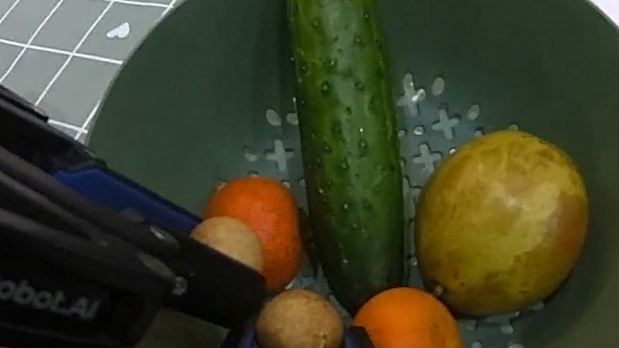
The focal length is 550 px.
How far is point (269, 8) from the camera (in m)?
0.220
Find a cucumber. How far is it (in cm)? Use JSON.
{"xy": [345, 108], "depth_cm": 19.0}
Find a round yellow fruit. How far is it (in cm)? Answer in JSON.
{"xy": [499, 230], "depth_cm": 16.7}
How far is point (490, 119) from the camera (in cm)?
23.9
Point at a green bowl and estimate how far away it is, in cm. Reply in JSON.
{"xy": [491, 42], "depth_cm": 21.6}
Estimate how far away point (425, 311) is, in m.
0.173
